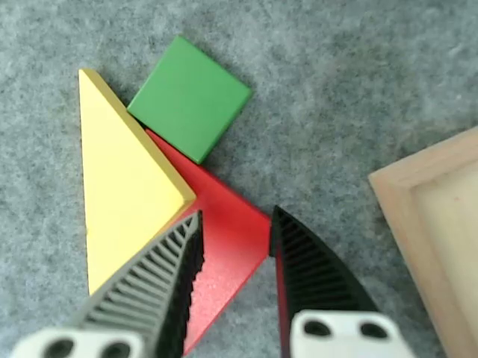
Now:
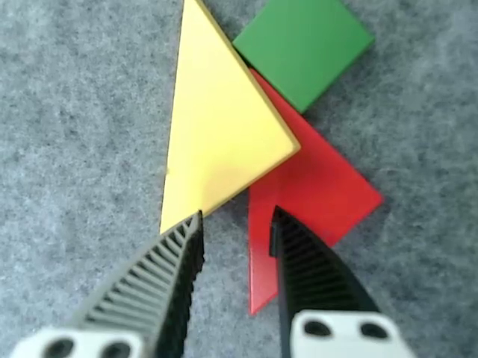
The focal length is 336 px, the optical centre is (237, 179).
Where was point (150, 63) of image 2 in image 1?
[62, 133]
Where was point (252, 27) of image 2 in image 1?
[141, 94]
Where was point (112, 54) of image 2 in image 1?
[27, 129]
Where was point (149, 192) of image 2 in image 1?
[78, 250]
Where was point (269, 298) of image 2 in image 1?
[197, 338]
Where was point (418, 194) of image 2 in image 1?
[321, 222]
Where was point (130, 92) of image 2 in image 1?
[48, 160]
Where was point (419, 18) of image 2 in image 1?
[292, 65]
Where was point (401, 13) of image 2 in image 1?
[275, 63]
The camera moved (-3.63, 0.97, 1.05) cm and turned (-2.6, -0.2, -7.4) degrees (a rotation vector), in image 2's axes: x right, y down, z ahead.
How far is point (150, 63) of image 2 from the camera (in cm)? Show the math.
Same point in image 1: (62, 133)
Lens distortion: small
With the camera's turn undone = (62, 133) rotated by (2.6, 0.2, 7.4) degrees = (70, 95)
Parallax in x = 70 - 150 = -80 px
Pixels from centre = 70 - 237 = -167 px
Depth = (focal length × move right - pixels from centre × move ahead) / parallax = (336 × (-3.63) - (-167) × 1.05) / (-80) = (-1219.68 - (-175.35)) / (-80) = -1044.33 / (-80) = 13.1 cm
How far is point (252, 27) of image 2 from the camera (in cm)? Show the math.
Same point in image 1: (141, 94)
Lens distortion: small
With the camera's turn undone = (141, 94) rotated by (2.6, 0.2, 7.4) degrees = (154, 66)
Parallax in x = 154 - 252 = -98 px
Pixels from centre = 154 - 237 = -83 px
Depth = (focal length × move right - pixels from centre × move ahead) / parallax = (336 × (-3.63) - (-83) × 1.05) / (-98) = (-1219.68 - (-87.15)) / (-98) = -1132.53 / (-98) = 11.6 cm
